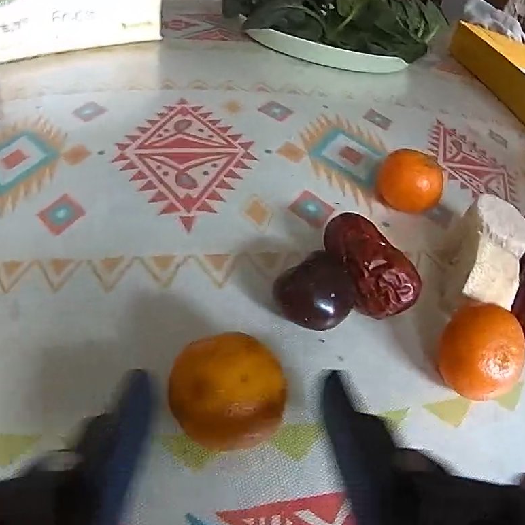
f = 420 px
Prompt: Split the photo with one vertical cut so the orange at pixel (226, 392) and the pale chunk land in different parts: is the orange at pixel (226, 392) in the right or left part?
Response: left

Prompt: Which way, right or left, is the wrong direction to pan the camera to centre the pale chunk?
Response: left

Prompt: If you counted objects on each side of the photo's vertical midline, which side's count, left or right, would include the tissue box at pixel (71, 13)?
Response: left

